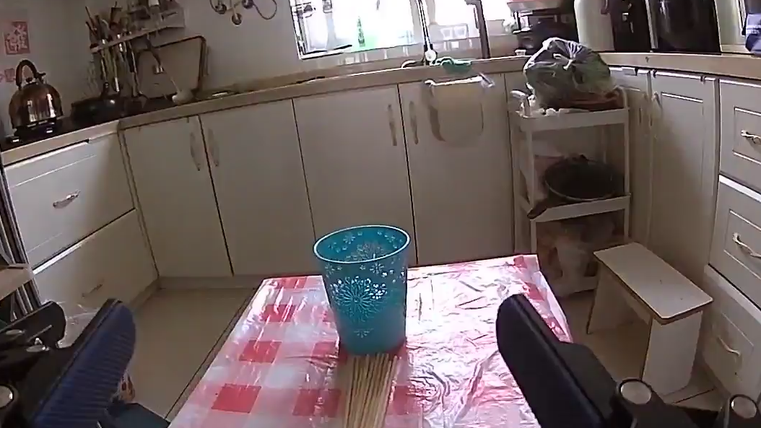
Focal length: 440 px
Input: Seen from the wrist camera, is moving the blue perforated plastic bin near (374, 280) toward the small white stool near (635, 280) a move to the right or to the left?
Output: right
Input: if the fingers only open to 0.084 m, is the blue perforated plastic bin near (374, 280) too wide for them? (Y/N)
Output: Y
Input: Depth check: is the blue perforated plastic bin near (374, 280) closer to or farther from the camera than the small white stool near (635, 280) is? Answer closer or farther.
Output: closer
